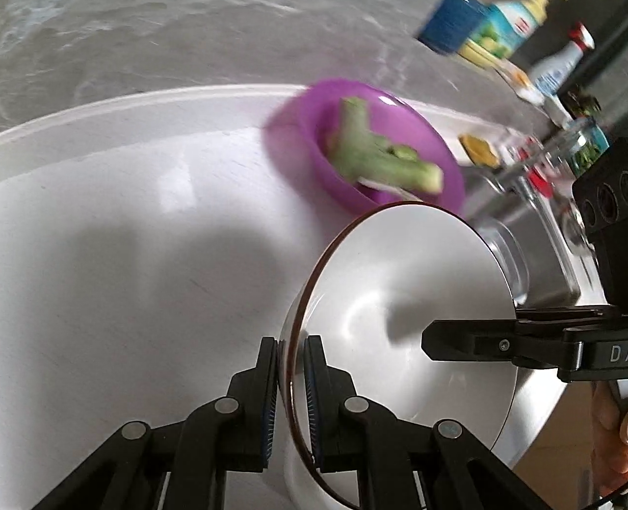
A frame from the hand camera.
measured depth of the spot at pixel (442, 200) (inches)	16.2
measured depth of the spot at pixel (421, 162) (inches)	15.5
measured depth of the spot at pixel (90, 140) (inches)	10.5
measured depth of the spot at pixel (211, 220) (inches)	12.6
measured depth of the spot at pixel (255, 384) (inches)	3.6
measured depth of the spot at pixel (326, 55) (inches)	13.1
